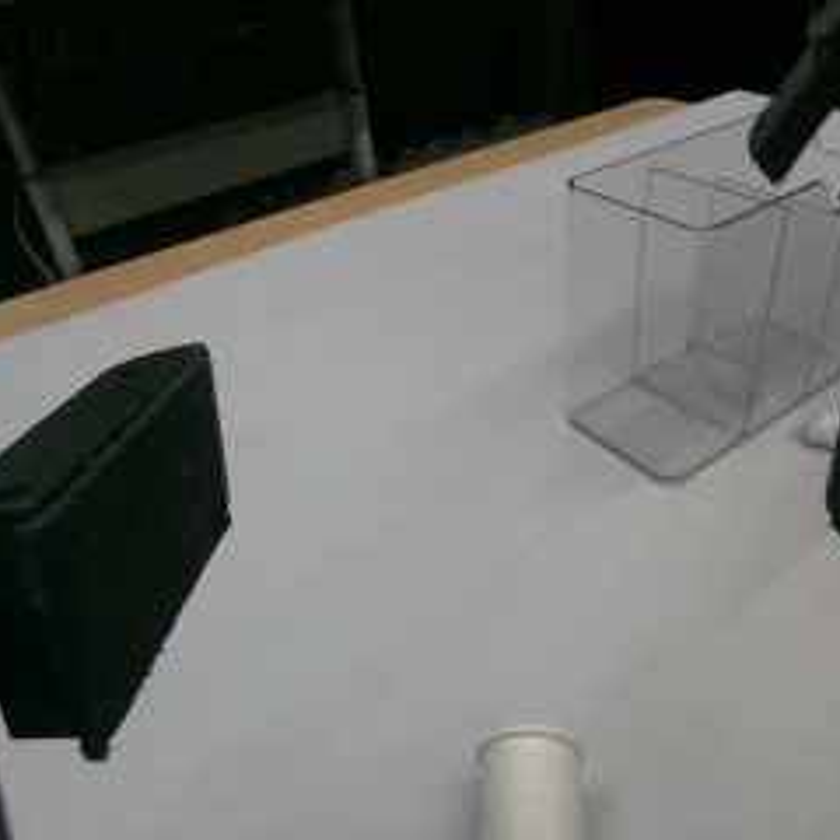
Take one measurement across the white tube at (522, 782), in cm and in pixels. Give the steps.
Actual size ≈ 2.3 cm
Endpoints: (481, 782), (579, 782)
Apparent size = 579 - 481 = 98 px
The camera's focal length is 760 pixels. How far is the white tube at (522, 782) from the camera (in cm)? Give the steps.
Depth = focal length × actual size / apparent size = 760 × 2.3 / 98 = 17.8 cm
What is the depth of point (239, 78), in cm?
201.5
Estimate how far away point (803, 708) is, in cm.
21.1
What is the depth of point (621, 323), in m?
0.266
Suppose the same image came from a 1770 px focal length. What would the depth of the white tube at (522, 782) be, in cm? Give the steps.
Depth = focal length × actual size / apparent size = 1770 × 2.3 / 98 = 41.5 cm
